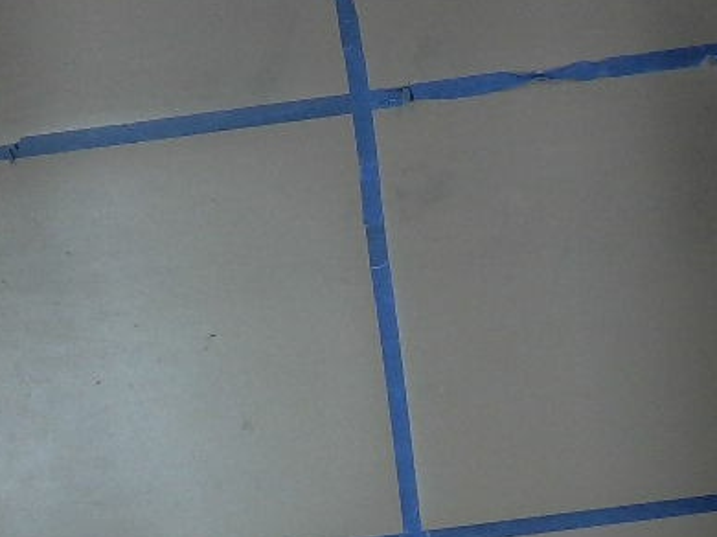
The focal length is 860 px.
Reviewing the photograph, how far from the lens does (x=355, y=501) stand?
0.468 m

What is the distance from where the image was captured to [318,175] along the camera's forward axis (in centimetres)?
44.6

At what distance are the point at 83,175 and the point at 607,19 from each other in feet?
0.909

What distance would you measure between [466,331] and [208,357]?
13.9 cm

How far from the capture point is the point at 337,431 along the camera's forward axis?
1.519ft

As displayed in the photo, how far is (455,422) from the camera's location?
0.462m

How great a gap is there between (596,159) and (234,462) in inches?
9.92

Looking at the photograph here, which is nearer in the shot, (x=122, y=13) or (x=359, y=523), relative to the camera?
(x=122, y=13)

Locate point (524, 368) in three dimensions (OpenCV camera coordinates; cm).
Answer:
(9.0, 5.4, 45.7)

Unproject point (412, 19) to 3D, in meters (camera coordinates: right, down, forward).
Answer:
(0.027, -0.124, 0.436)

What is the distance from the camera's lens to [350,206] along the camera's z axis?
44.8 cm

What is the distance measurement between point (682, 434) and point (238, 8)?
0.325 m

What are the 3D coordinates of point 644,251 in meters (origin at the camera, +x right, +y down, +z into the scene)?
(0.150, -0.009, 0.449)

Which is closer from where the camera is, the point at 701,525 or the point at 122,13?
the point at 122,13

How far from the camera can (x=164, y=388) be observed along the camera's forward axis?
46.1 centimetres

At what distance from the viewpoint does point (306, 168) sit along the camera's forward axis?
446 mm

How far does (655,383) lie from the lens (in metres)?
0.458

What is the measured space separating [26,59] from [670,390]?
377mm

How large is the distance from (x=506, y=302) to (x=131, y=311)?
7.85 inches

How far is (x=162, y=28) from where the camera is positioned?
0.438 meters
